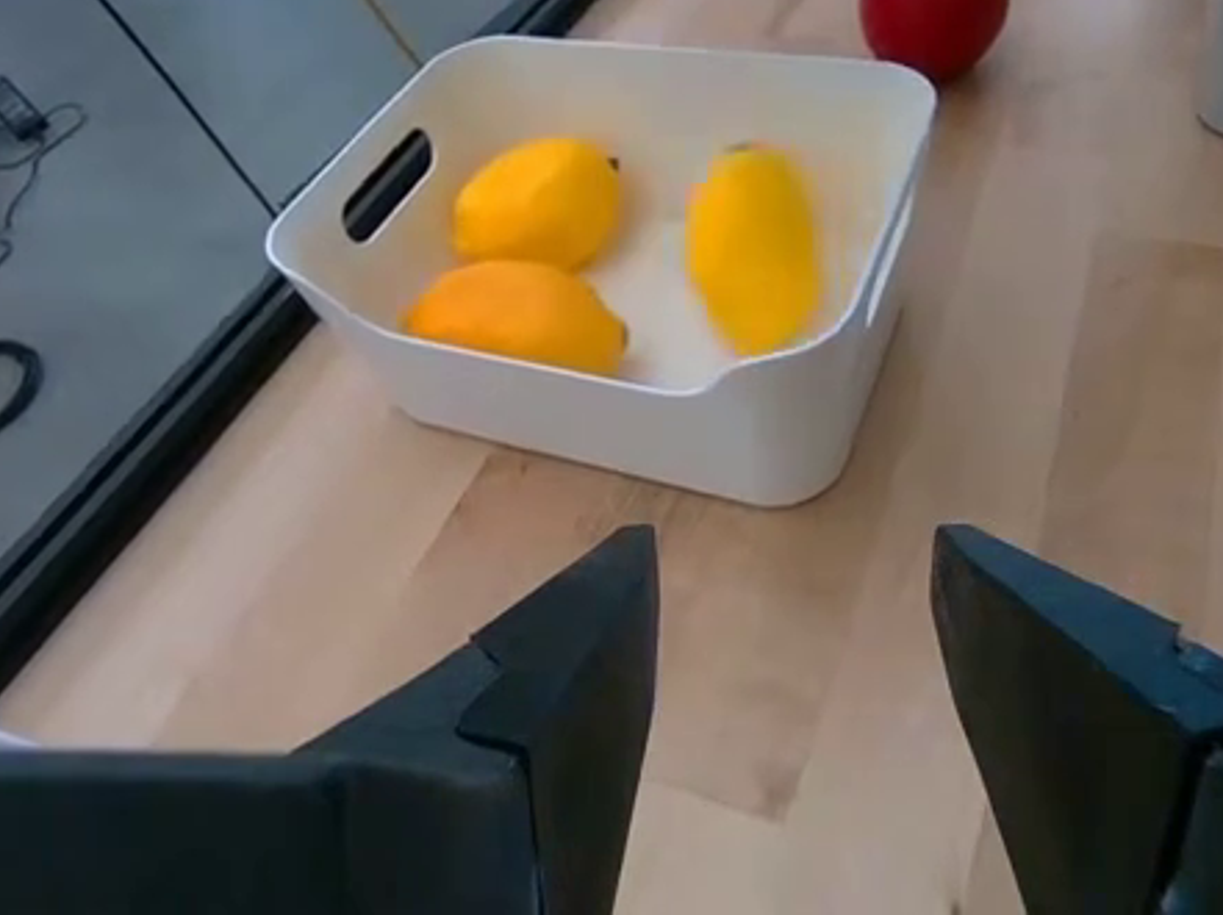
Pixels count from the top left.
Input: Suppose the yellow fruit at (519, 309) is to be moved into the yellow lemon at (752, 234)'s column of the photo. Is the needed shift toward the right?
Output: yes
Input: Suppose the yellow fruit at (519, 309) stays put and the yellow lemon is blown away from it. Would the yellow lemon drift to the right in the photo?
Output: yes
